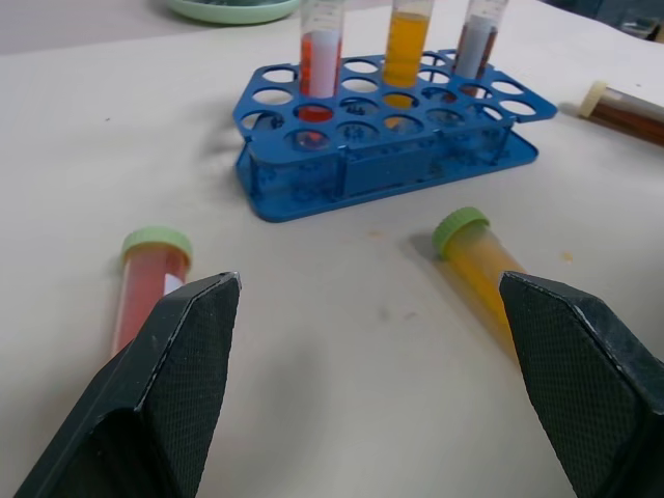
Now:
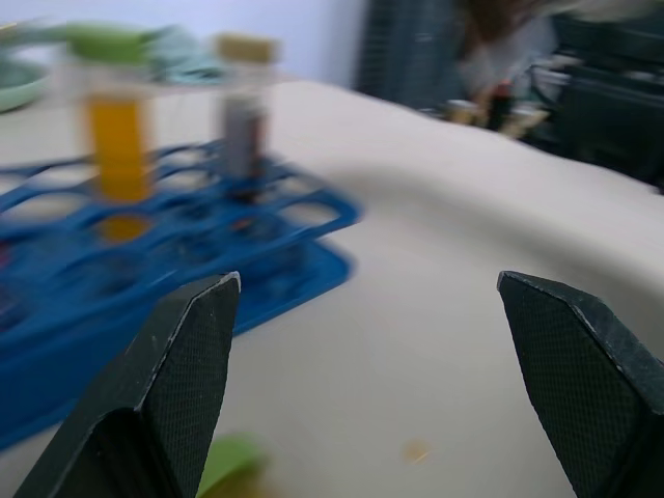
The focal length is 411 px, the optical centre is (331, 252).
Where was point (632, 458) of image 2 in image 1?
on the gripper
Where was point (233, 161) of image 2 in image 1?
[465, 65]
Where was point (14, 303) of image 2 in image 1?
[362, 131]
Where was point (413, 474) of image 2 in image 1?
[565, 263]
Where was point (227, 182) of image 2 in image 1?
[461, 79]
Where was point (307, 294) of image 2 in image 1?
[503, 165]
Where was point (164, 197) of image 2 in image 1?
[421, 86]
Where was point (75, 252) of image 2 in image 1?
[383, 111]
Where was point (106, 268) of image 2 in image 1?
[399, 122]
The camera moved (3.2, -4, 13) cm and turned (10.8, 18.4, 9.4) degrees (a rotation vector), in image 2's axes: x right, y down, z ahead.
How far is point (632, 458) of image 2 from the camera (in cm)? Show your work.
Match in image 1: it moves with the camera, so can't triangulate
Depth ~ 5.9 cm
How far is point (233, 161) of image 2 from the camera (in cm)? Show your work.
Match in image 1: (465, 65)
Lens distortion: small
With the camera's turn undone = (465, 65) rotated by (-10.8, -18.4, -9.4) degrees = (302, 151)
Shift in x = 302 - 233 = 69 px
Pixels from centre = 302 - 331 = -29 px
Depth = (focal length * move right - pixels from centre * move ahead) / shift = (411 * 3.2 - (-29) * 13) / 69 = (1315.2 - (-377)) / 69 = 1692.2 / 69 = 24.5 cm
